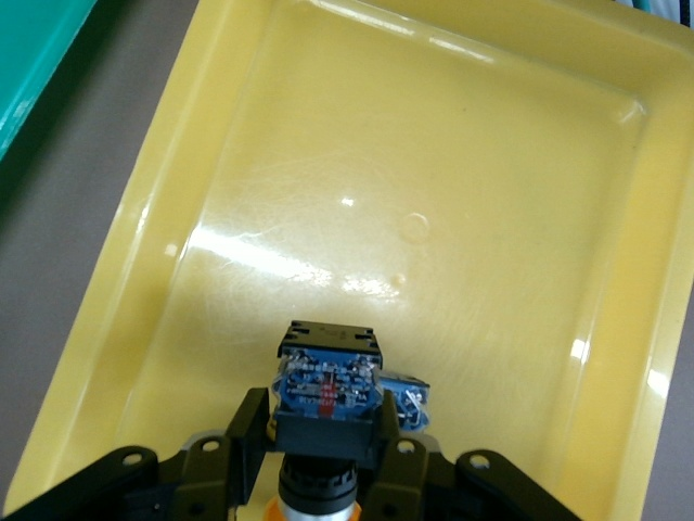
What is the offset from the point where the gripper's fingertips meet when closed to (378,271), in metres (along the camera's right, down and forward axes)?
(0.026, -0.055, 0.053)

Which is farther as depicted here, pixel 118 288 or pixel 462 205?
pixel 462 205

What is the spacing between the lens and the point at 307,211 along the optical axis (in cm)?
21.6

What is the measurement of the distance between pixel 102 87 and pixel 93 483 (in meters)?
0.195

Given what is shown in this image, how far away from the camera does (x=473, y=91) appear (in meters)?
0.232

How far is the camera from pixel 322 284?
0.213m

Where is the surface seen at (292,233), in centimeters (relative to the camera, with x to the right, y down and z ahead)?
(-2.9, -1.4, 21.5)

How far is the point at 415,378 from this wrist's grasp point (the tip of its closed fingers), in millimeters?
58

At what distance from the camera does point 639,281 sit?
215 millimetres

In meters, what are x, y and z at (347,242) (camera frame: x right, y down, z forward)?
(-0.001, -0.010, 0.217)

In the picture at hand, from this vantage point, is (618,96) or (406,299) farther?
(618,96)

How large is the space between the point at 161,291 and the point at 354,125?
0.129 metres

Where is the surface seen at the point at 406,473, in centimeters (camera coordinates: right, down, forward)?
(1.4, 5.3, 10.4)

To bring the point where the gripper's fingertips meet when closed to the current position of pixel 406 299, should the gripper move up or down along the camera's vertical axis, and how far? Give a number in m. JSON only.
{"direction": "up", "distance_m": 0.041}

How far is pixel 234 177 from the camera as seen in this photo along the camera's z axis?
215 mm

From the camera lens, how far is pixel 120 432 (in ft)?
0.645

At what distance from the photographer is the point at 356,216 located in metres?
0.219

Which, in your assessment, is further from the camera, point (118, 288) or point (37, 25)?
point (37, 25)

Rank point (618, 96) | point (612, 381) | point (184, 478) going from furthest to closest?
1. point (618, 96)
2. point (612, 381)
3. point (184, 478)

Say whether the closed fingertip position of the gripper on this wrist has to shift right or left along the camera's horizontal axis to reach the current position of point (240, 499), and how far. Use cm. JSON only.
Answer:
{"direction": "left", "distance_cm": 2.1}

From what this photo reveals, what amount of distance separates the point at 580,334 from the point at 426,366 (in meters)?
0.086

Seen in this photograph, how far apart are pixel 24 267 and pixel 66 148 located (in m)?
0.063

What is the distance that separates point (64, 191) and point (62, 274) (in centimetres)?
4.1

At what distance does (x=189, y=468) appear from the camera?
10.7 cm

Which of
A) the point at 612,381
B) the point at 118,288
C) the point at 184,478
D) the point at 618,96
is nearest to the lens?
the point at 184,478

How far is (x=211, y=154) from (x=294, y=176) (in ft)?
0.139

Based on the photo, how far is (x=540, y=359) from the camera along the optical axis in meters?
0.220
